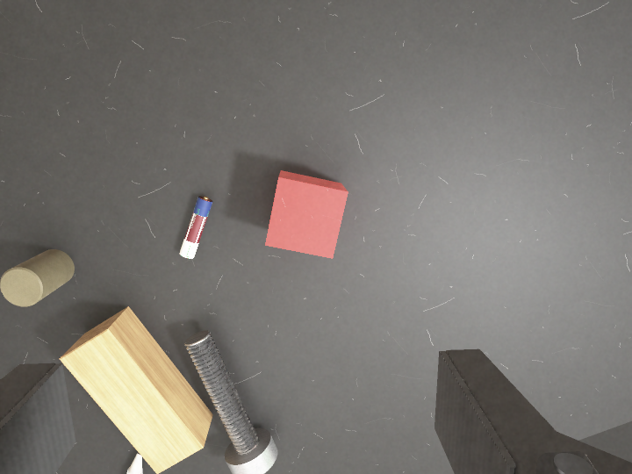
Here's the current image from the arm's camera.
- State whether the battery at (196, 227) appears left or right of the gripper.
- Left.
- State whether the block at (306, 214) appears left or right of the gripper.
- Right.
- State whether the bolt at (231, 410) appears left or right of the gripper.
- Left.
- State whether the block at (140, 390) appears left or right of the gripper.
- Left.
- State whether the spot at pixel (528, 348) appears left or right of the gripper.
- Right.
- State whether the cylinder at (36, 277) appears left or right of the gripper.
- Left.
